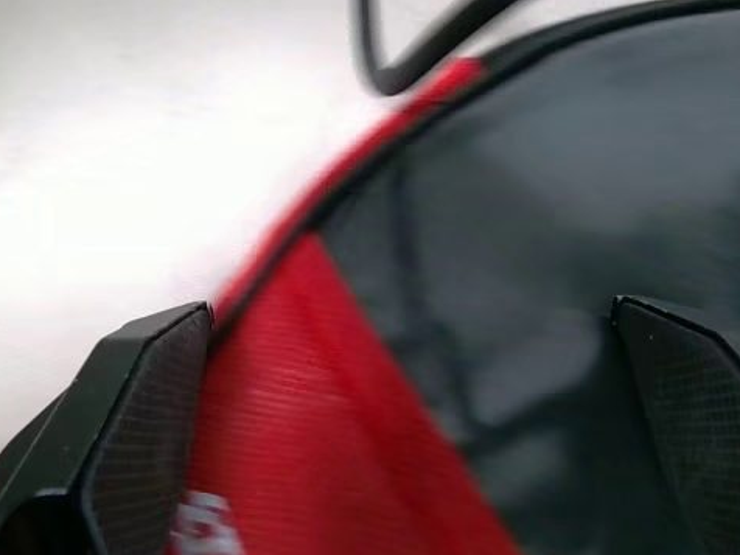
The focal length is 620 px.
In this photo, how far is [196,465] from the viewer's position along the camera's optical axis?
0.295 feet

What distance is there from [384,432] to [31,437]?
0.052 metres

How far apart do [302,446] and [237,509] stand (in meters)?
0.013

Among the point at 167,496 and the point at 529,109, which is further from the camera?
the point at 529,109

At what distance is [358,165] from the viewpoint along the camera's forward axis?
114 millimetres

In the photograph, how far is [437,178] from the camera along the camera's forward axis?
0.112 m

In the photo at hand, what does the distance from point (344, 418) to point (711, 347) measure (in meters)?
0.053

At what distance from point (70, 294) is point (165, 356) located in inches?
1.67

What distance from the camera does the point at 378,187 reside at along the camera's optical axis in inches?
4.32

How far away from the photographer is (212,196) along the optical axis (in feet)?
0.398

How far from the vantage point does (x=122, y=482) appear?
6.6 cm

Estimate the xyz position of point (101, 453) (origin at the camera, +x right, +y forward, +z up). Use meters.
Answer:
(-0.028, 0.062, -0.018)

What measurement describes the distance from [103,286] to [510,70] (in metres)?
0.087

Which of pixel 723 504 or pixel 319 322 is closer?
pixel 723 504

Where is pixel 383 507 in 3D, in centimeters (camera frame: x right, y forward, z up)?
(0.2, 9.2, -3.4)

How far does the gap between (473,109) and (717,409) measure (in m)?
0.066

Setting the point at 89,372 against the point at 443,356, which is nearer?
the point at 89,372

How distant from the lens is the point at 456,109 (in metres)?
0.116

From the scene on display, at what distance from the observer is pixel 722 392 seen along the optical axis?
0.076 meters

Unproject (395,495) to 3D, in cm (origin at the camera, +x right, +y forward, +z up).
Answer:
(0.4, 9.2, -3.3)

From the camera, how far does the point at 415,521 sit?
90 millimetres
